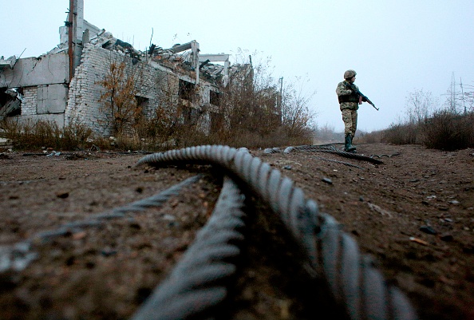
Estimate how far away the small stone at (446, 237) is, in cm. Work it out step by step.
Endpoints: (439, 237), (453, 237)
Actual size ~ 6.3 cm
Size in pixels = 453 - 439 = 14 px
Focal length ~ 270 px
Depth = focal length * actual size / size in pixels = 270 * 6.3 / 14 = 121.5 cm
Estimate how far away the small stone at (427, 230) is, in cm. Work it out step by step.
Endpoints: (419, 228), (437, 232)
Actual size ~ 8.7 cm
Size in pixels = sqrt((437 - 419)**2 + (232 - 228)**2) = 18 px
Depth = focal length * actual size / size in pixels = 270 * 8.7 / 18 = 130.5 cm
